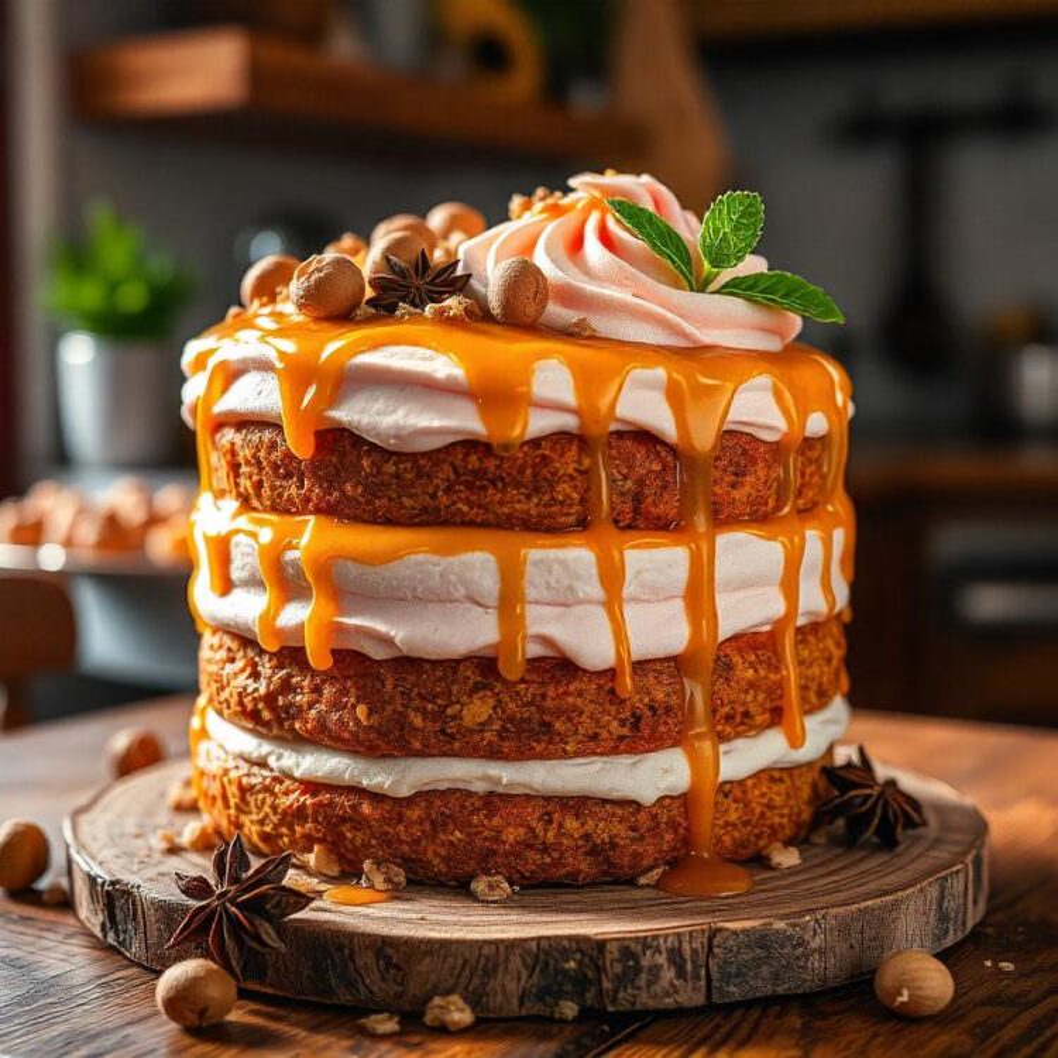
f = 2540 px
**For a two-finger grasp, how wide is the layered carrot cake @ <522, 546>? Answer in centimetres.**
Roughly 16.5 cm.

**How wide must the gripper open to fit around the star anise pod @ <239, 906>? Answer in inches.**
Roughly 1.4 in.

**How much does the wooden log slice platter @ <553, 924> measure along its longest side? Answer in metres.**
Roughly 0.211 m.

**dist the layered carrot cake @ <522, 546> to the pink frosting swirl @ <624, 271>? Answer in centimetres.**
Roughly 8.0 cm.

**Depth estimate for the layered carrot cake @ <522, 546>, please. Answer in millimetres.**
Roughly 609 mm.

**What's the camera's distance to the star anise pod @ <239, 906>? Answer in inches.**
Roughly 23.5 in.

